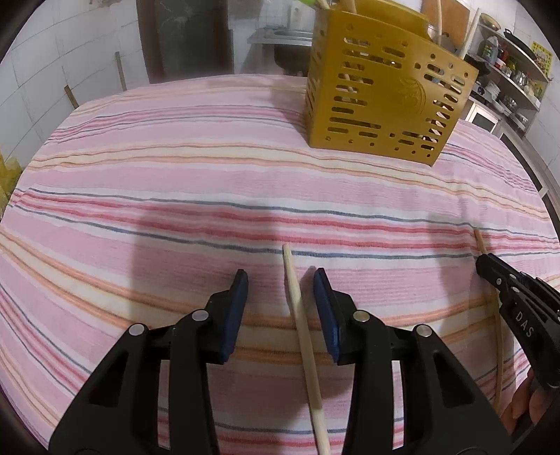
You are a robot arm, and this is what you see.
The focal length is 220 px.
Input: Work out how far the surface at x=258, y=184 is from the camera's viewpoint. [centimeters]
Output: approximately 15.7 centimeters
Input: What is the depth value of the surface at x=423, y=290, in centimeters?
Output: approximately 11.7 centimeters
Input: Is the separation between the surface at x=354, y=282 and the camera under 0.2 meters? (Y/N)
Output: Y
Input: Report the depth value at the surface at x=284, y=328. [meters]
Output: approximately 0.106 meters
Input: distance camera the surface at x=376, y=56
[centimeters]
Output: approximately 11.1 centimeters
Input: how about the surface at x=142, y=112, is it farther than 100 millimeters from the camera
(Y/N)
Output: Y
